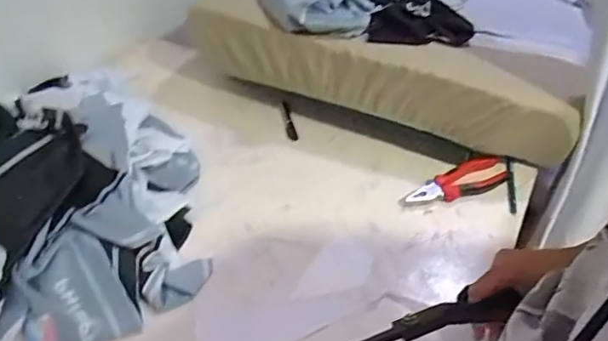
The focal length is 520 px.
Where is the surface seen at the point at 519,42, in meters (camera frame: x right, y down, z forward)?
(0.366, -0.219, 0.902)

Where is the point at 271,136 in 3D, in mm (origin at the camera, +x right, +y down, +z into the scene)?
(-55, -57, 866)

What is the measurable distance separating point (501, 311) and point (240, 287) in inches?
11.68

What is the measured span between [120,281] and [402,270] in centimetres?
35.1

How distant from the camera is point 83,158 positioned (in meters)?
0.74

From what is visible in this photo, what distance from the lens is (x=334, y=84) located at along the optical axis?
801 mm

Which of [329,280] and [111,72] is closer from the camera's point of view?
[329,280]

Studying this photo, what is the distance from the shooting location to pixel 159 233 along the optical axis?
2.230 feet

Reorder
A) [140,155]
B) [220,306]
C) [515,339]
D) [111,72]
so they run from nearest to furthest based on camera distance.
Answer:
[515,339] → [220,306] → [140,155] → [111,72]

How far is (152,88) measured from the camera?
3.169ft

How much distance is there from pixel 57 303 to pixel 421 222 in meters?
0.47

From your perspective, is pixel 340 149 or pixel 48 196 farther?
pixel 340 149

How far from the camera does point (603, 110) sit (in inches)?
28.82

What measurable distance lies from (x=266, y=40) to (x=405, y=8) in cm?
24.7

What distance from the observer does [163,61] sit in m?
1.02

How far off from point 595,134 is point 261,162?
48.3cm

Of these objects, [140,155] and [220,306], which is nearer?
[220,306]

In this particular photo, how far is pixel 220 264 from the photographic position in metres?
0.67

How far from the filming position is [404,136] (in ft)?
2.64

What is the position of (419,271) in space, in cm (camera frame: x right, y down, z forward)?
(14.5, 12.7, 66.2)

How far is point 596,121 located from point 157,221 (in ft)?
2.03

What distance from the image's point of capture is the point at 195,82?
3.274 ft

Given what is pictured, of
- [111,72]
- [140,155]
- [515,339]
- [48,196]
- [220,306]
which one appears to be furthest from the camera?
[111,72]
